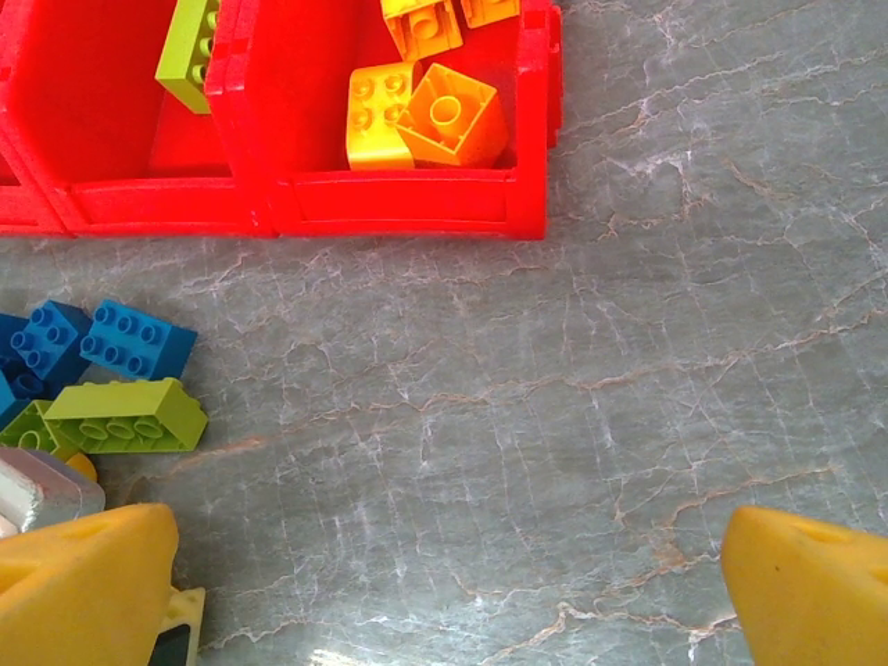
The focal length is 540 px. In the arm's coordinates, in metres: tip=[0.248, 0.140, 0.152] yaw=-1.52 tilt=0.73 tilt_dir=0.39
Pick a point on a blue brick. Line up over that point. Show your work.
Blue brick: at (131, 343)
Spot straight below the gripper: (546, 487)
Gap right in the picture ≈ -0.200 m
Gap up in the picture ≈ 0.067 m
Picture right, in the arm's axes = (cos(yaw), sin(yaw)) = (cos(-1.52), sin(-1.52)) = (0.051, -0.999)
Picture up, in the arm's axes = (-sin(yaw), cos(yaw)) = (0.999, 0.051)
Move = gap right × picture right + gap up × picture up = -0.200 × (0.051, -0.999) + 0.067 × (0.999, 0.051) = (0.057, 0.203) m
Goal = tip + move = (0.248, 0.140) + (0.057, 0.203) = (0.305, 0.343) m
Distance to move = √(0.057² + 0.203²) = 0.211 m
Lined up already (within 0.02 m)? 0.211 ≥ 0.02, so no
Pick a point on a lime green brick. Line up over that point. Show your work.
Lime green brick: at (140, 416)
Spot straight below the gripper: (546, 487)
Gap right in the picture ≈ -0.180 m
Gap up in the picture ≈ 0.029 m
Picture right, in the arm's axes = (cos(yaw), sin(yaw)) = (cos(-1.52), sin(-1.52)) = (0.051, -0.999)
Picture up, in the arm's axes = (-sin(yaw), cos(yaw)) = (0.999, 0.051)
Move = gap right × picture right + gap up × picture up = -0.180 × (0.051, -0.999) + 0.029 × (0.999, 0.051) = (0.020, 0.181) m
Goal = tip + move = (0.248, 0.140) + (0.020, 0.181) = (0.268, 0.321) m
Distance to move = √(0.020² + 0.181²) = 0.182 m
Lined up already (within 0.02 m)? 0.182 ≥ 0.02, so no
